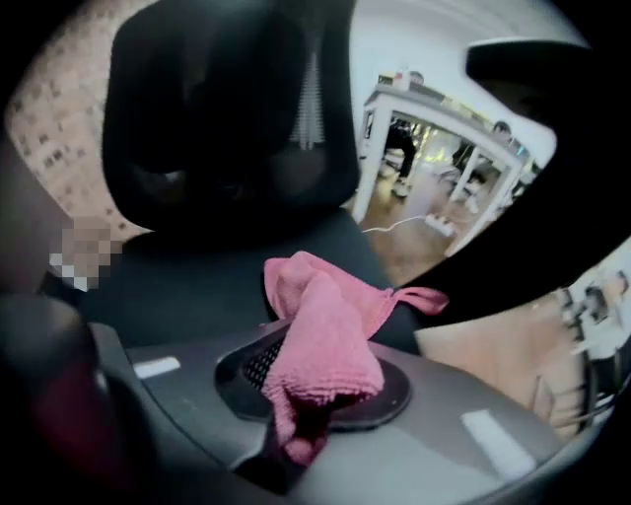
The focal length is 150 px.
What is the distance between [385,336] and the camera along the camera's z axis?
0.109m

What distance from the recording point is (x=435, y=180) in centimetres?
175.8

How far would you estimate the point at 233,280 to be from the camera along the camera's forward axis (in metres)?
0.140

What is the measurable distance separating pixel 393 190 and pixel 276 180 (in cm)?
154.9

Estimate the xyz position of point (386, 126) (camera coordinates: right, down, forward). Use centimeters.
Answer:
(25.0, -43.4, 41.6)

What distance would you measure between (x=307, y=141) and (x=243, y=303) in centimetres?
19.8

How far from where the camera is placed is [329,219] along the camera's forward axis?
0.698ft

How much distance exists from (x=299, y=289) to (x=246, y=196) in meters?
0.169

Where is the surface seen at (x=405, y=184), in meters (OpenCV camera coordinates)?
(0.931, -0.664, 1.361)

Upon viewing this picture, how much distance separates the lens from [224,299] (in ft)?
0.412

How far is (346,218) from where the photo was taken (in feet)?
0.704

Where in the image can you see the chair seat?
(227, 271)

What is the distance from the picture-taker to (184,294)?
12.5 centimetres

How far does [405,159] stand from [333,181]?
1513 mm

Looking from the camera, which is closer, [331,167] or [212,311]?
[212,311]

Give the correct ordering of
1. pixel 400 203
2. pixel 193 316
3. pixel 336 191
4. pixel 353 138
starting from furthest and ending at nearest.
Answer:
1. pixel 400 203
2. pixel 336 191
3. pixel 353 138
4. pixel 193 316

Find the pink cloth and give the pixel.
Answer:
[325, 340]

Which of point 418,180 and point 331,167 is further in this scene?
point 418,180

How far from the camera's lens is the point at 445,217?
1152mm
